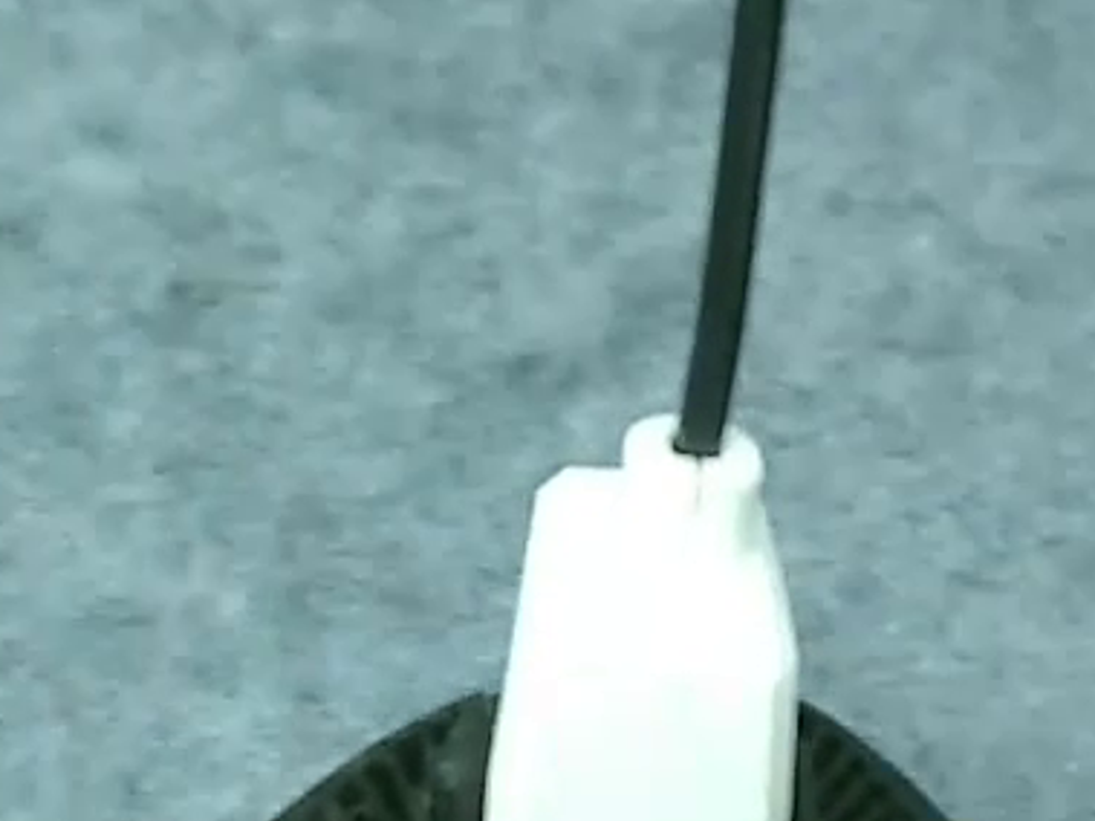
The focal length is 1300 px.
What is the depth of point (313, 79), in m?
0.145
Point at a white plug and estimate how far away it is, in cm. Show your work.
Position in the image: (645, 727)
Edges: (489, 770), (790, 803)
Size in the image = √((790 - 489)² + (803 - 770)²) = 303 px
Actual size ≈ 2.5 cm
Distance = focal length × actual size / size in the image = 1300 × 2.5 / 303 = 10.7 cm
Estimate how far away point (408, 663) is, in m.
0.159
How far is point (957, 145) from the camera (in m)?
0.148
